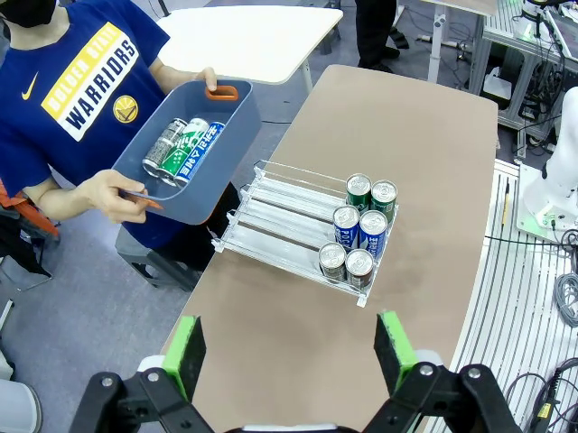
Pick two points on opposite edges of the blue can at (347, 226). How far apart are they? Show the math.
Real size ≈ 4.5 cm
Opposite edges: (334, 226), (358, 226)
Size in the image = 358 - 334 = 24 px
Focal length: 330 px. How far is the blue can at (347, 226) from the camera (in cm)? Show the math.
Distance = focal length * real size / size in the image = 330 * 4.5 / 24 = 61.9 cm
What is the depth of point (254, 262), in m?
0.75
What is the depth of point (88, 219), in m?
2.10
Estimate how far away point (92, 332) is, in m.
1.66
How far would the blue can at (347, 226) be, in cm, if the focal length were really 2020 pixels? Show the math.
Distance = focal length * real size / size in the image = 2020 * 4.5 / 24 = 378.8 cm
